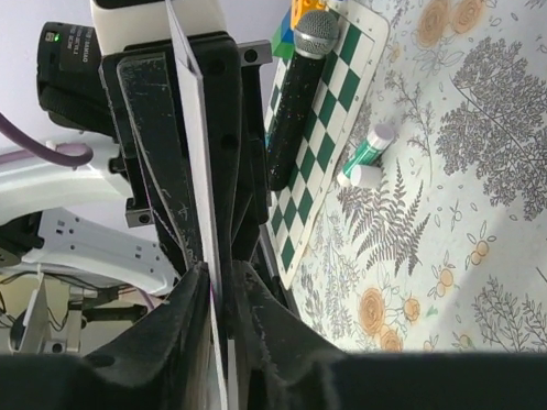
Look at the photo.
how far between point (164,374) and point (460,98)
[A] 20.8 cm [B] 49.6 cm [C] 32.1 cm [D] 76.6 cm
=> [C] 32.1 cm
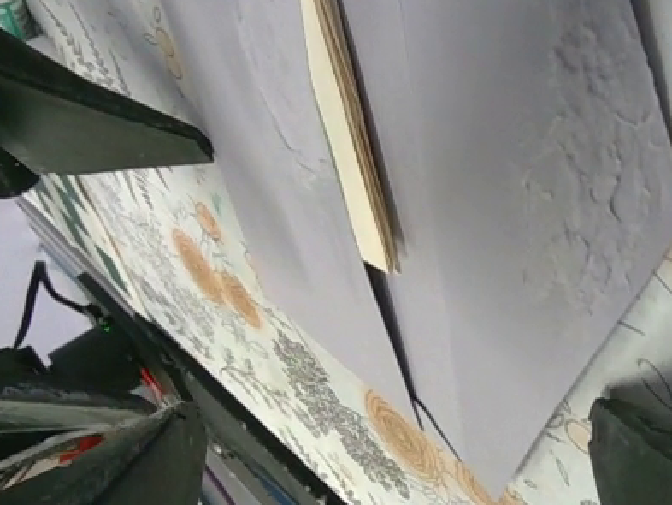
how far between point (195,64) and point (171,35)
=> 1.2 cm
